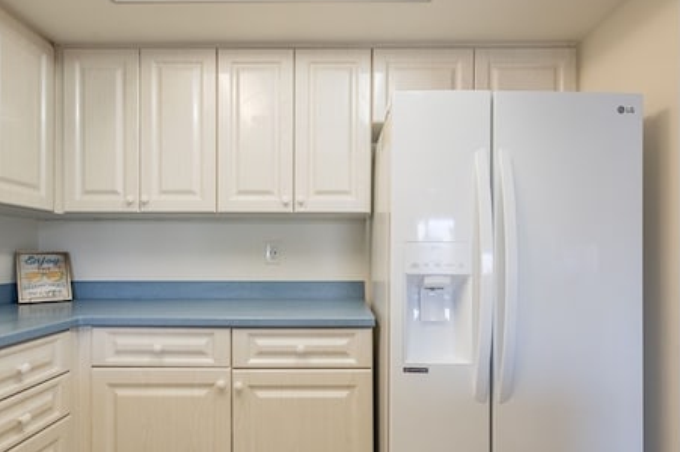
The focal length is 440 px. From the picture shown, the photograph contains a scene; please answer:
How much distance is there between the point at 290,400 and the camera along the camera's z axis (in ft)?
5.44

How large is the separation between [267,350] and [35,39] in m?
1.63

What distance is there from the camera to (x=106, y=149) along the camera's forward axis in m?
2.03

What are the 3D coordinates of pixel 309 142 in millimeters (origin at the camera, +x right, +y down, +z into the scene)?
(-138, -372, 2029)

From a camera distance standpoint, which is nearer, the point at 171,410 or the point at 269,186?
the point at 171,410

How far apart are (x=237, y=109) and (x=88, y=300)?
1246mm

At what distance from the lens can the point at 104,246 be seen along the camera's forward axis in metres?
2.30

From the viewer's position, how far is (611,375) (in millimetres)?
1445

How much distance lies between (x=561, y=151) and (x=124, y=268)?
2078mm

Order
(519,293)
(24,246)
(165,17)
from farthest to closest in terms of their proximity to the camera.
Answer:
(24,246) → (165,17) → (519,293)

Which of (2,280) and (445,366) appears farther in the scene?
(2,280)

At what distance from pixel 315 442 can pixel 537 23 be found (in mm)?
1926

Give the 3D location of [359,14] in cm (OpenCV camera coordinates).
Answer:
(8, -83, 182)

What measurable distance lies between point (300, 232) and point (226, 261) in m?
0.42

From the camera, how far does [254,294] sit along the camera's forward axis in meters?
2.28

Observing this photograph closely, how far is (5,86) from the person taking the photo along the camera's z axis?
1.72m

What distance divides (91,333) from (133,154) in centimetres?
82

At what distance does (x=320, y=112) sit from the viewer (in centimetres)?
204

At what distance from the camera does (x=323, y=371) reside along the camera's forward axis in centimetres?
166

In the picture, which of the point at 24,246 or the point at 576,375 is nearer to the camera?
the point at 576,375

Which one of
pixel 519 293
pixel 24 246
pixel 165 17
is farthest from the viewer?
pixel 24 246

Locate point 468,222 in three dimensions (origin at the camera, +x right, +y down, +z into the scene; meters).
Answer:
(0.42, -0.01, 1.46)

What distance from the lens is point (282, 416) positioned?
1.65 m
